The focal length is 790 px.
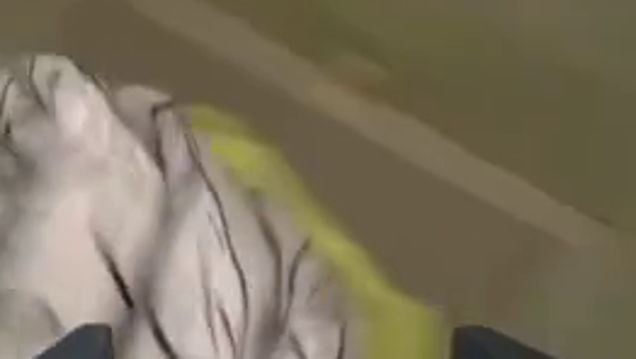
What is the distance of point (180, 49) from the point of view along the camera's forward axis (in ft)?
1.078

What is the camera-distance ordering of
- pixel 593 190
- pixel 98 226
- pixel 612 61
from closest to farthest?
pixel 98 226 < pixel 612 61 < pixel 593 190

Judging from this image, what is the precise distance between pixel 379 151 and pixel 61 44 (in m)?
0.140

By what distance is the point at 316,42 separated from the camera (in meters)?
0.317

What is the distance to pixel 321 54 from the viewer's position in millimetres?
323

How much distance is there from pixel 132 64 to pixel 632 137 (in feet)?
0.624

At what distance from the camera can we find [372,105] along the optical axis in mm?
335

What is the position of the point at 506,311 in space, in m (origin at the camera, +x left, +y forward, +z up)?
(-0.075, 0.329, -0.054)

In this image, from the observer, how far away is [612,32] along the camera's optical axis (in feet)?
0.789

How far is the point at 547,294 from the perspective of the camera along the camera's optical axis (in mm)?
333

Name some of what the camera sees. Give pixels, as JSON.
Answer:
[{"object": "black-and-white print garment", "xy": [91, 309]}]

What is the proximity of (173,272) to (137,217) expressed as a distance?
0.017 metres

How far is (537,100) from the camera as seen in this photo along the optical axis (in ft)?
0.937

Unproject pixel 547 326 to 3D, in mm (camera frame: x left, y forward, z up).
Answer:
(-91, 328, -60)

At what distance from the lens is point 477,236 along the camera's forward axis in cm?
33.6

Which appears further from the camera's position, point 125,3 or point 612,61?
point 125,3

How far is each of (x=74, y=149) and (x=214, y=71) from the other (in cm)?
14.0

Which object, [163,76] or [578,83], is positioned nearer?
[578,83]
